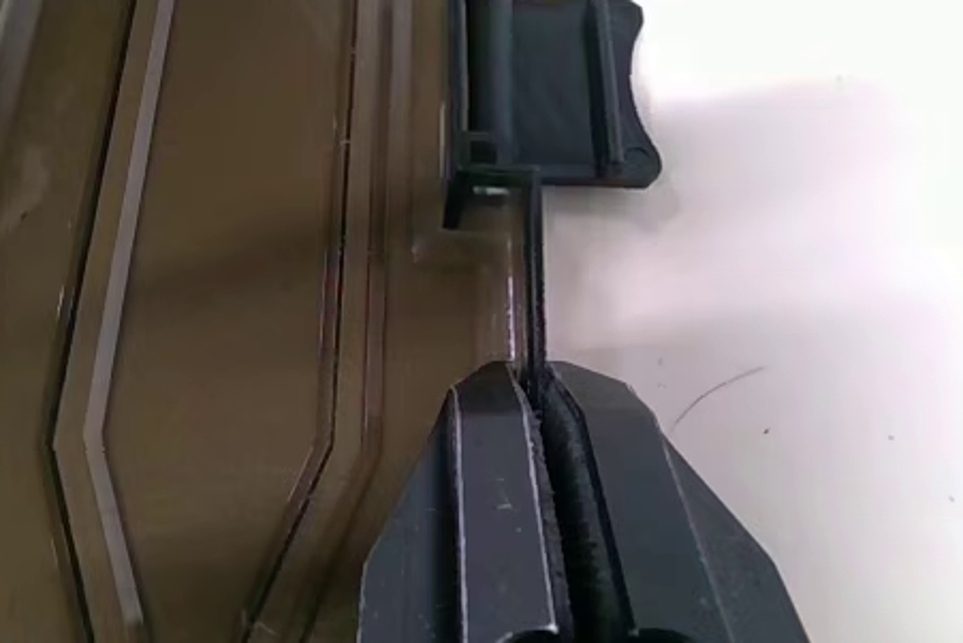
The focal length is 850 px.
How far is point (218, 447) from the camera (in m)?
0.098
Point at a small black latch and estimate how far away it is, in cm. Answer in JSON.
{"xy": [539, 69], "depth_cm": 11.5}
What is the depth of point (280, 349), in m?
0.105
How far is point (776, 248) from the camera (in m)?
0.120
